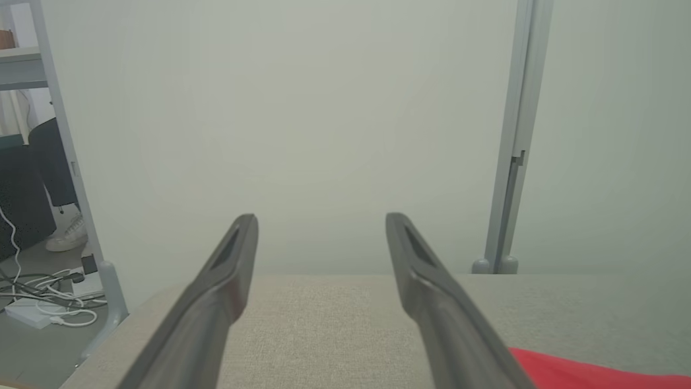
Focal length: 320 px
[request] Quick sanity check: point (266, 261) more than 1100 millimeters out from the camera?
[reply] no
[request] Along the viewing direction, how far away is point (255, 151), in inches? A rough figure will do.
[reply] ~28 inches
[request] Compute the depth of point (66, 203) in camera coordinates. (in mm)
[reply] ~1416 millimeters
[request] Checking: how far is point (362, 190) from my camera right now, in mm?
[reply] ~730 millimeters
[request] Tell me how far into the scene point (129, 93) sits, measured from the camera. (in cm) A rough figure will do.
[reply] ~66 centimeters
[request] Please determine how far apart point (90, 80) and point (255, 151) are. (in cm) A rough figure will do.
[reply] ~38 centimeters
